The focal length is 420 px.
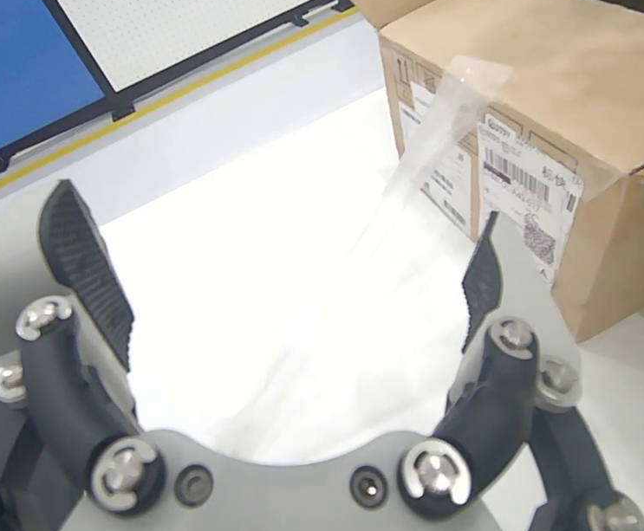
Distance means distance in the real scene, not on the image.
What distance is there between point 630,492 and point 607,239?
14.9 centimetres

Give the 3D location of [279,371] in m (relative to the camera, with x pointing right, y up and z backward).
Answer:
(-0.035, -0.086, -0.357)

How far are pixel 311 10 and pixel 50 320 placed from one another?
8.827 feet

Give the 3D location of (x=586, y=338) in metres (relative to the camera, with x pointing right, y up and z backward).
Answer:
(0.183, -0.050, -0.310)

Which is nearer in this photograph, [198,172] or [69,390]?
[69,390]

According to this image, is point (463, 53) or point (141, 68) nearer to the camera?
point (463, 53)

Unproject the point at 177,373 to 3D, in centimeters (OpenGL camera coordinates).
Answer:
(-12.8, -9.6, -37.5)

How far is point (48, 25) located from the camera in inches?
68.19

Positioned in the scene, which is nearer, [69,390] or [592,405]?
[69,390]

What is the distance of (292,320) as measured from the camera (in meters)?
0.38

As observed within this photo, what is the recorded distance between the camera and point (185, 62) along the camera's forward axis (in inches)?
84.68

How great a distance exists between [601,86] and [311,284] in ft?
0.87

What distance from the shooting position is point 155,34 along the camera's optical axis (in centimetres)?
198.0

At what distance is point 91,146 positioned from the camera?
6.651ft

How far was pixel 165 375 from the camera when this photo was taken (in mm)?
376

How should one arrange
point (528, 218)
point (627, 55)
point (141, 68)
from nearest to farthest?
1. point (627, 55)
2. point (528, 218)
3. point (141, 68)

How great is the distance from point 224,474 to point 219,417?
30.7 cm

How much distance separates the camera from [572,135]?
21.0cm

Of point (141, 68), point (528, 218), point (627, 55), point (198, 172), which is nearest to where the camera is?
point (627, 55)

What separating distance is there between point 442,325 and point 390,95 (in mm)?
208

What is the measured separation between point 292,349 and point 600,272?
22.6cm

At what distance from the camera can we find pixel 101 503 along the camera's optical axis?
2.12 inches

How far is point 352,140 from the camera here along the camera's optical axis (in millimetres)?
502
